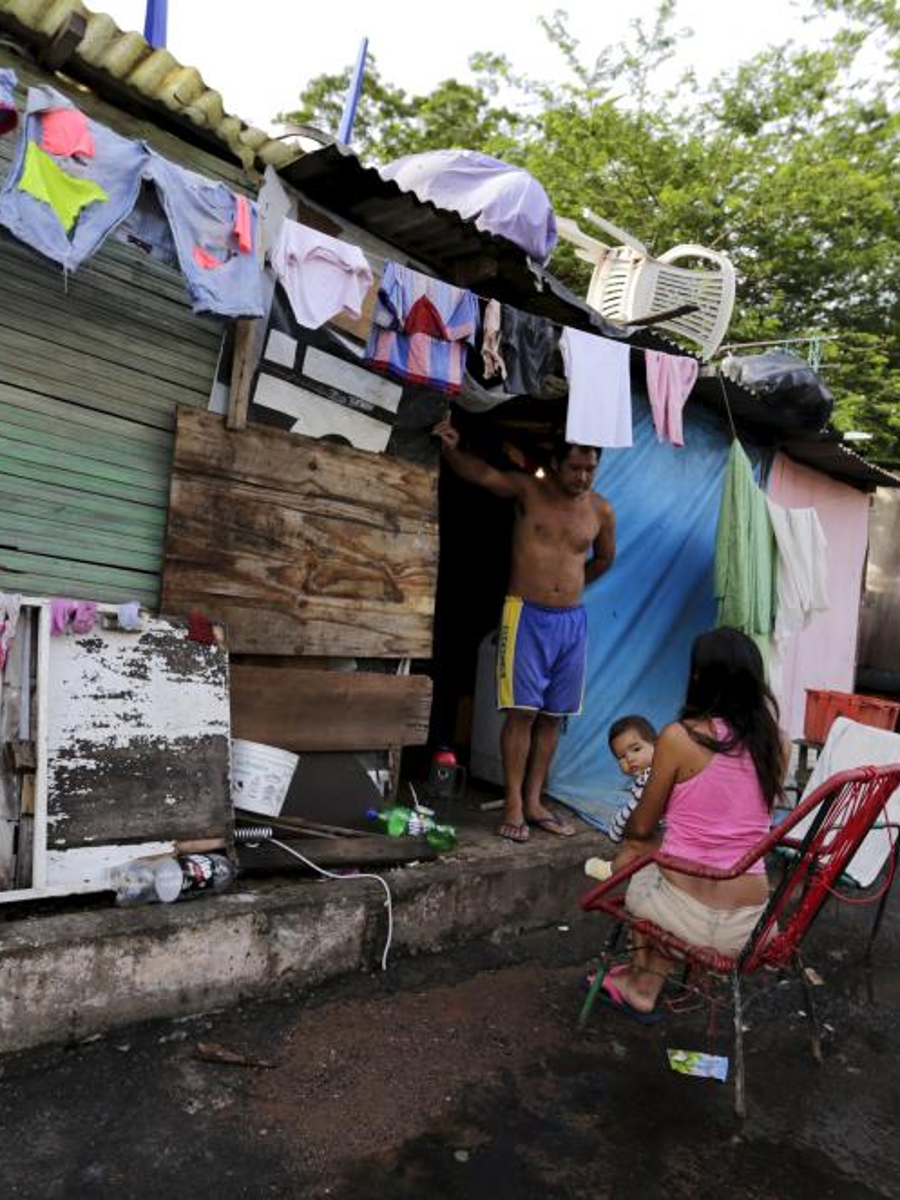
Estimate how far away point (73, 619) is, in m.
3.424
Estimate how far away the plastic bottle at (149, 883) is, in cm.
325.6
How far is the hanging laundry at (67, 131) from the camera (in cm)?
312.5
